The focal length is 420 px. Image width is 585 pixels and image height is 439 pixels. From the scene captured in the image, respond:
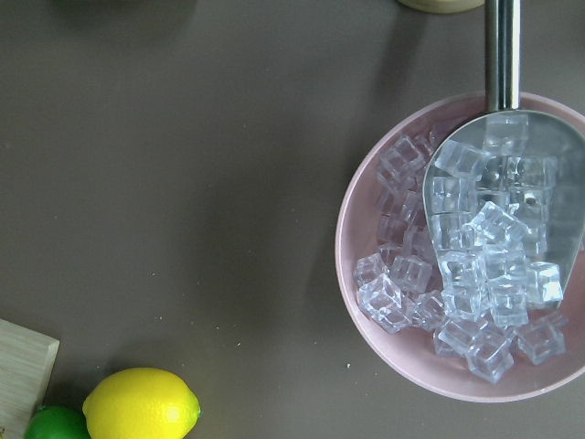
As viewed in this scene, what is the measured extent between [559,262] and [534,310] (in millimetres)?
46

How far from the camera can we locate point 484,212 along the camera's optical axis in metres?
0.276

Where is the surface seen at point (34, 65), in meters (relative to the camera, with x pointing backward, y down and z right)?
(-0.370, -0.134, -0.228)

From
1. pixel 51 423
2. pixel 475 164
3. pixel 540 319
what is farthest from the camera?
pixel 51 423

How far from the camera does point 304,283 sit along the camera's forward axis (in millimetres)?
374

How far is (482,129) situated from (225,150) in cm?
20.7

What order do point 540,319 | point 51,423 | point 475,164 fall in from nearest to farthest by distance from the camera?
point 475,164 → point 540,319 → point 51,423

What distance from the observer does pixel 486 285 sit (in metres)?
0.279

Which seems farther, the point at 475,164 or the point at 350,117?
the point at 350,117

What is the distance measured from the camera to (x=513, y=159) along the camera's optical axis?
10.77 inches

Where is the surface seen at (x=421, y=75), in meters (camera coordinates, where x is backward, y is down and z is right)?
(-0.360, -0.122, 0.109)

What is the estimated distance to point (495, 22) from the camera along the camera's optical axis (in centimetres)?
23.7

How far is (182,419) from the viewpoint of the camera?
337mm

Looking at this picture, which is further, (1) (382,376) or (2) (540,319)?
(1) (382,376)

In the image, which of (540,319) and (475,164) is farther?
(540,319)

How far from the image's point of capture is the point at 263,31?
36.3 centimetres

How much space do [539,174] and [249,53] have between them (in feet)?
0.805

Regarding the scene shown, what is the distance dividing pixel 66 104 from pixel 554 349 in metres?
0.433

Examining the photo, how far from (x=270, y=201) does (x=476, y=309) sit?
0.184 meters

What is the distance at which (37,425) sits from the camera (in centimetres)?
34.4

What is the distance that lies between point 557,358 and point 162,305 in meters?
0.313

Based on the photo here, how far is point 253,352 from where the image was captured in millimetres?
379

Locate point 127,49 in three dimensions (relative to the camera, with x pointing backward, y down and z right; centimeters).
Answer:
(-36.7, -14.6, -14.4)
